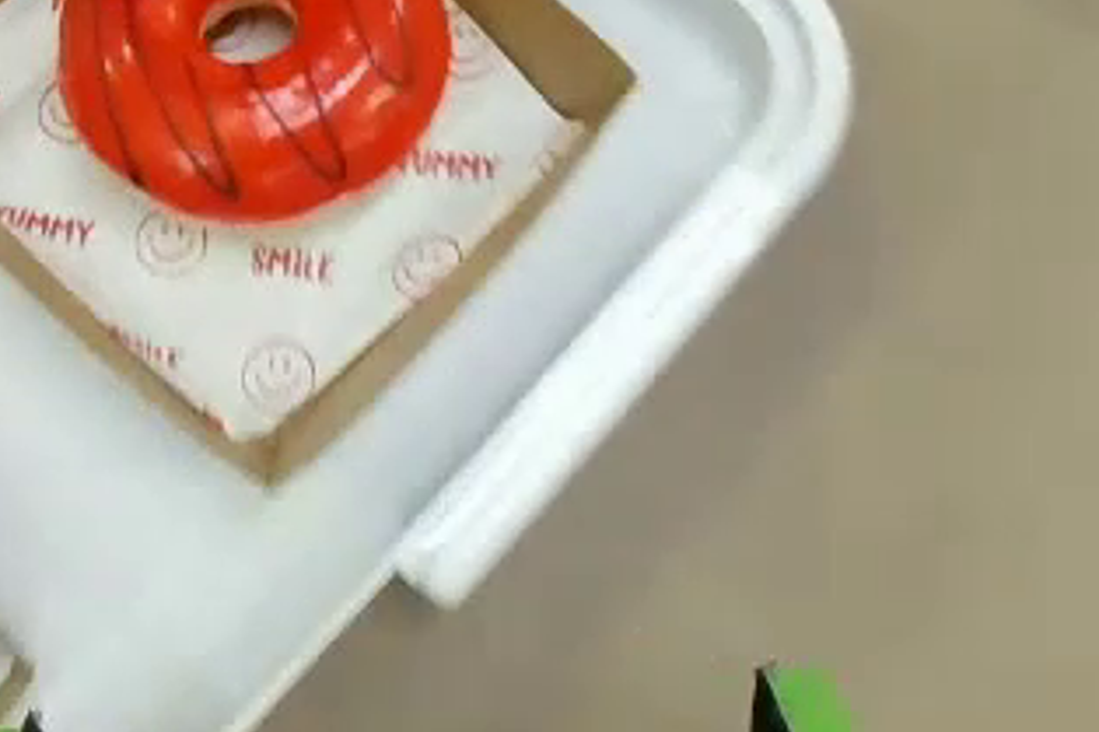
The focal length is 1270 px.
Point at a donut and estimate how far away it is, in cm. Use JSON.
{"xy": [229, 141], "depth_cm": 27.5}
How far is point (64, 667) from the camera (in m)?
0.289
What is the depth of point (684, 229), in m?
0.291
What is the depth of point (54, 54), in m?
0.310
